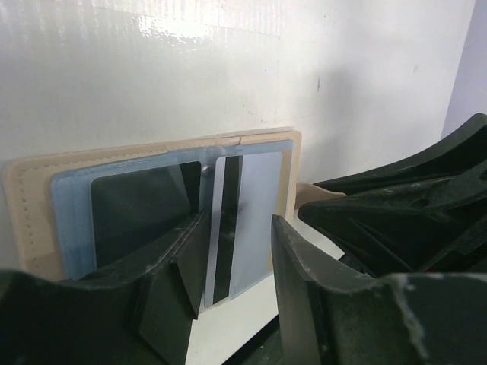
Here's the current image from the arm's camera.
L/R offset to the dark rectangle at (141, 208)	4.1 centimeters left
